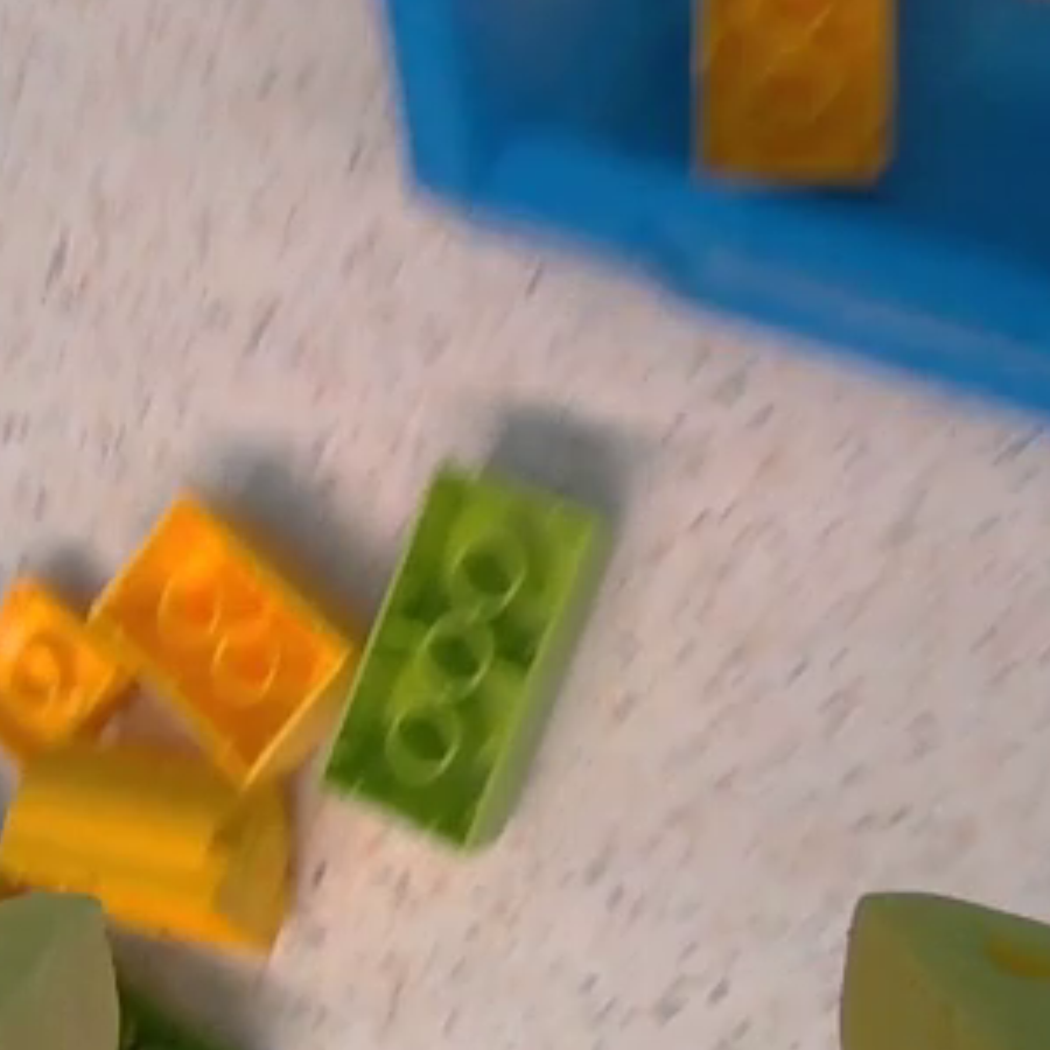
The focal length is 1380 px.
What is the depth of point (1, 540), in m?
0.306
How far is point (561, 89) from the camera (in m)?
0.233
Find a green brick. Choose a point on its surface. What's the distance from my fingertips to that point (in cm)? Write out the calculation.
Where the fingertips would meet: at (477, 960), depth ≈ 9.3 cm
Green brick: at (463, 652), depth ≈ 24.7 cm
Forward = object depth - fingertip depth = 24.7 - 9.3 = 15.4 cm
Right of the fingertips ≈ 0.0 cm
Down from the fingertips ≈ 0.2 cm
Total distance = √(forward² + right² + down²) = √(15.4² + 0.0² + 0.2²) = 15.4 cm
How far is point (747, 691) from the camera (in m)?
0.249
